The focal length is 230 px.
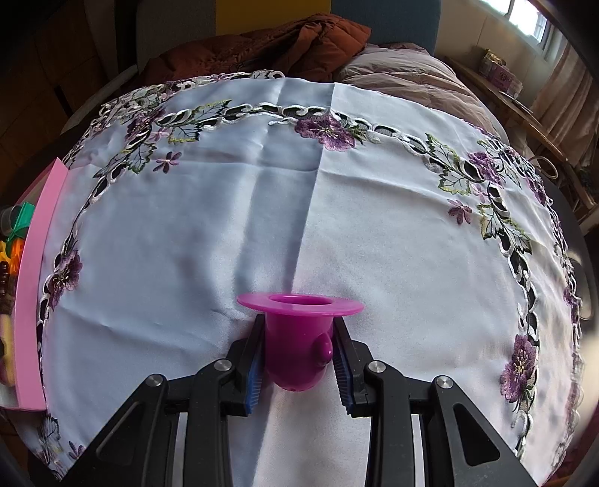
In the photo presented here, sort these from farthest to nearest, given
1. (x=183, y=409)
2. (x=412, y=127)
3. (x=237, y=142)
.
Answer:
(x=412, y=127) > (x=237, y=142) > (x=183, y=409)

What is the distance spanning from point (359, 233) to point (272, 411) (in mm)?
120

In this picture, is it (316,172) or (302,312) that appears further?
(316,172)

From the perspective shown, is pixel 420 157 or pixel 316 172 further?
pixel 420 157

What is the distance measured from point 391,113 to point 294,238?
0.214 metres

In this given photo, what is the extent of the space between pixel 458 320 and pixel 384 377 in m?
0.097

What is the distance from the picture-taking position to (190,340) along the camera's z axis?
11.4 cm

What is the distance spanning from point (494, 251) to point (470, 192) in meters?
0.066

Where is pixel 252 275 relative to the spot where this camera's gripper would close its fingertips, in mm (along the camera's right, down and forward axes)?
(-28, -29, 3)

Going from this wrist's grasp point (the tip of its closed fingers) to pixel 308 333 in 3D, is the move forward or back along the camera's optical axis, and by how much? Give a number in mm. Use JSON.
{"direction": "back", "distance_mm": 41}

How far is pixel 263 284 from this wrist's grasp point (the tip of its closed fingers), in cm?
3.2

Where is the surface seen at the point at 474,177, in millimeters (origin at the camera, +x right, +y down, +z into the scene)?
(196, -95, 187)

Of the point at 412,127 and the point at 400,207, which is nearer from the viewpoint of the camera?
the point at 400,207

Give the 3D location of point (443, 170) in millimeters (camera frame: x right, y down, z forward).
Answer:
(145, -92, 184)

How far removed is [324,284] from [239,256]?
54 mm

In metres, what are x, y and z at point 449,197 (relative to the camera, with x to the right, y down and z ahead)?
(0.137, -0.059, 0.169)

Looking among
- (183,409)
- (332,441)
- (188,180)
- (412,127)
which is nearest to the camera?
(183,409)

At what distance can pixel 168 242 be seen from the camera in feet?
0.449

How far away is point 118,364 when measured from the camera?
10.0 cm

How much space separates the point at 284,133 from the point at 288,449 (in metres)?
0.235

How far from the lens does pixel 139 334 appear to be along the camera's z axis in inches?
4.34

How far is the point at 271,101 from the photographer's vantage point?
0.697ft

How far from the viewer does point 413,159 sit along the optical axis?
0.185 m

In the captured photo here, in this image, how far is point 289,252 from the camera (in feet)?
0.456

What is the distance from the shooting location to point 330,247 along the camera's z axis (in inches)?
5.60

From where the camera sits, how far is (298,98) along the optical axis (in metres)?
0.217

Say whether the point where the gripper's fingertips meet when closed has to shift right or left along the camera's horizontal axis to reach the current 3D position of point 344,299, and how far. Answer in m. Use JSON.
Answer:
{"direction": "right", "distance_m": 0.022}
